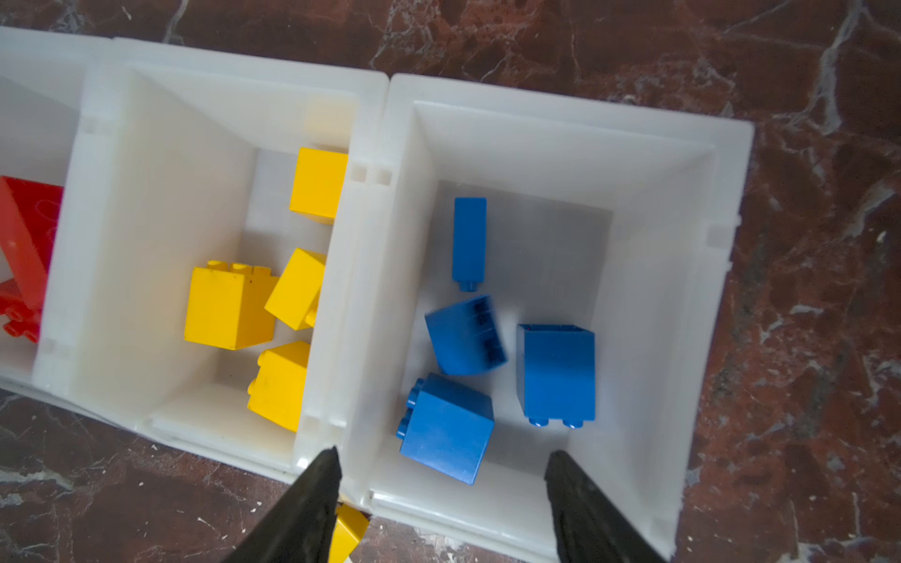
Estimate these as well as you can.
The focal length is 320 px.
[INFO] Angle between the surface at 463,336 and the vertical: 51 deg
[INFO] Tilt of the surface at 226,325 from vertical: 87 deg
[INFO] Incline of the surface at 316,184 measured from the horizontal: 0 deg
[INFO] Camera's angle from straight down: 6 deg
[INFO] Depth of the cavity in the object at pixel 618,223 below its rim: 7.7 cm
